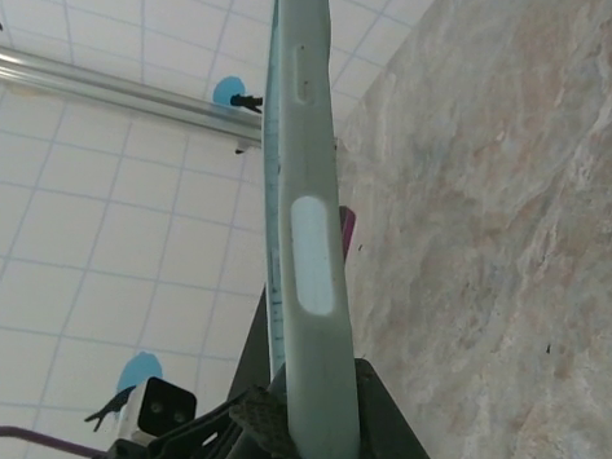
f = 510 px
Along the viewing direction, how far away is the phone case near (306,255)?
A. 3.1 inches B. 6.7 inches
A. 3.1 inches
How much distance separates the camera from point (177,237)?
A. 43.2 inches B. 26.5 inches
B. 26.5 inches
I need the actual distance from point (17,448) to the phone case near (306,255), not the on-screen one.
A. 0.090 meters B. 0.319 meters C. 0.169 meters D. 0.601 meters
D. 0.601 meters
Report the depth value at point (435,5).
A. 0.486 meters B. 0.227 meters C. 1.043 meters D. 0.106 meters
A. 0.486 meters
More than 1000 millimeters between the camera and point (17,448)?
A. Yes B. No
B. No
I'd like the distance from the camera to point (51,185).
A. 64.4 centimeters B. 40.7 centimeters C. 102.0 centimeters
A. 64.4 centimeters
